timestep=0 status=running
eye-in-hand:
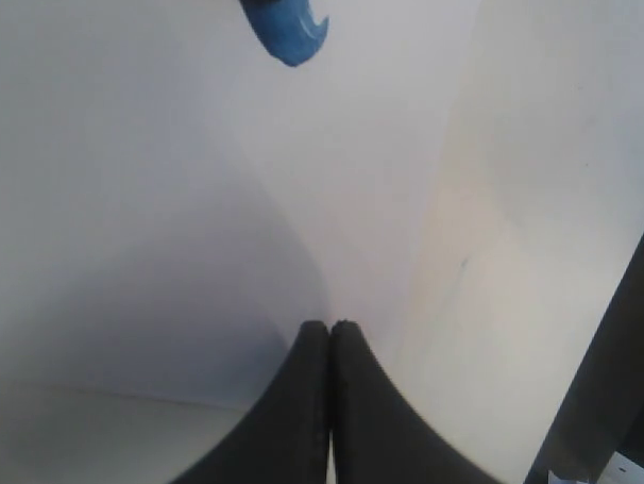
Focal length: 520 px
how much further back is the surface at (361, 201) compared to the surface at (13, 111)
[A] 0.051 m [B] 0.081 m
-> [A]
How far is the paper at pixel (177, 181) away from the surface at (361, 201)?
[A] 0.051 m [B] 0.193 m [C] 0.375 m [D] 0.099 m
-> [A]
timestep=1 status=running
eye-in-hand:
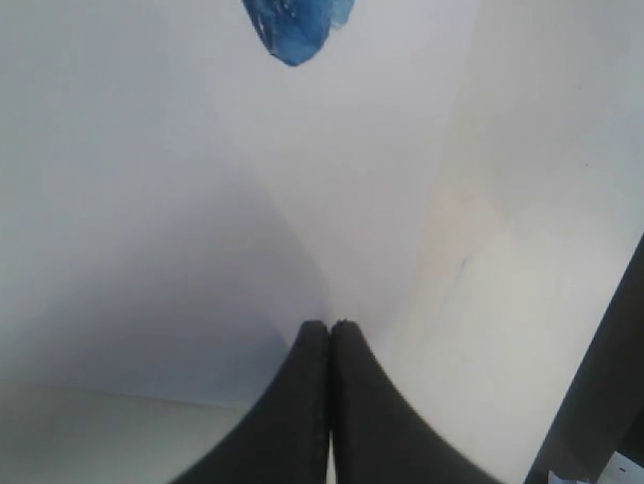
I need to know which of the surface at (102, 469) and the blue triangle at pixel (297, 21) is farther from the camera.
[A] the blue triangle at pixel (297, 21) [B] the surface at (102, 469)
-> [A]
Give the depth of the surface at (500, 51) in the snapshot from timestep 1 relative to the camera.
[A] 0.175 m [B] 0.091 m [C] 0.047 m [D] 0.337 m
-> [A]
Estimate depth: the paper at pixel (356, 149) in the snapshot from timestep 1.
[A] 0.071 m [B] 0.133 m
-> [B]
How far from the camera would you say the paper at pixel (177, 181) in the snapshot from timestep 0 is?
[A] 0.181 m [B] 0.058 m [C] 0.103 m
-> [C]
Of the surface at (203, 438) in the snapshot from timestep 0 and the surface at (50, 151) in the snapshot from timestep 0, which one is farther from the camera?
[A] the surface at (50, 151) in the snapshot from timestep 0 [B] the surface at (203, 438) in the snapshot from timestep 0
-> [B]
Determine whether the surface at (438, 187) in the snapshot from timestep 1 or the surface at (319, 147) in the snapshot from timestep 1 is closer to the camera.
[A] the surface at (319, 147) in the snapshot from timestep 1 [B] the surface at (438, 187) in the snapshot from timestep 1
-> [A]
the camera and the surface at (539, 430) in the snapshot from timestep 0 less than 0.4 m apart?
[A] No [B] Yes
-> [B]
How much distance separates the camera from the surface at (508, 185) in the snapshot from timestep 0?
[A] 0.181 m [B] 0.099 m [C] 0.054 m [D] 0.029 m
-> [A]
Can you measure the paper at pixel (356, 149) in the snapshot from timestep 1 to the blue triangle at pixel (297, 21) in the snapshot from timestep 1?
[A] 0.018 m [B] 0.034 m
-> [B]
